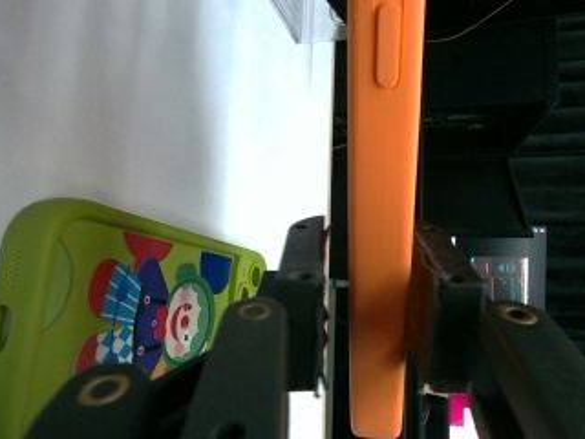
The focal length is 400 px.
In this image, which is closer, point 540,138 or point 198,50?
point 198,50

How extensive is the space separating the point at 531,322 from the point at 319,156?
347mm

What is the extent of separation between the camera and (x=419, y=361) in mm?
80

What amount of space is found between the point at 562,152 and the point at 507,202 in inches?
21.42

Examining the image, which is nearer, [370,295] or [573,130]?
[370,295]

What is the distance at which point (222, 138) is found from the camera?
0.219 meters

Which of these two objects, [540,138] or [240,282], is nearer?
[240,282]

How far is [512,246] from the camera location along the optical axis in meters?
1.328

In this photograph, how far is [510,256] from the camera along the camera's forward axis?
1348mm

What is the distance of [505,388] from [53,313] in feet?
0.366

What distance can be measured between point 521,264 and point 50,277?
153.9 cm

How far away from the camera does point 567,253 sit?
5.447 ft

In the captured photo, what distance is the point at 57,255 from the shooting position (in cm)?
11.3

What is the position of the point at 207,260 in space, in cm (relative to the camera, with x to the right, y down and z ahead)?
(-3.9, 1.9, 18.7)

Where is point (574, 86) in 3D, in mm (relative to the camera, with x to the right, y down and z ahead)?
(1236, -581, 1635)

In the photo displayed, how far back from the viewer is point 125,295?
0.137 metres

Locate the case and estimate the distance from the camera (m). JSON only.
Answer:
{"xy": [382, 183], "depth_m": 0.075}

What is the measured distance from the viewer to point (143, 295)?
14.6cm
